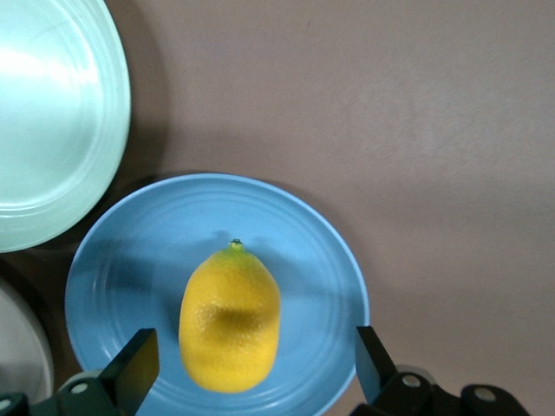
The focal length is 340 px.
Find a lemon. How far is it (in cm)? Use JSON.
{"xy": [230, 321], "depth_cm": 17.9}
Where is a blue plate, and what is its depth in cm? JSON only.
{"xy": [303, 251], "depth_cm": 22.3}
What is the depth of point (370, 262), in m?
0.237
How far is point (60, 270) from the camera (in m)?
0.241
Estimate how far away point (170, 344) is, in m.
0.241
